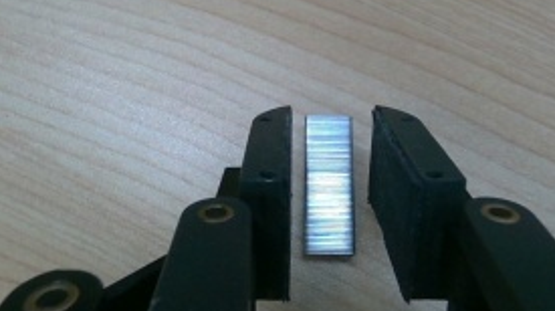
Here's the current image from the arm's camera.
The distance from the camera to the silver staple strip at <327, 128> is 10cm.
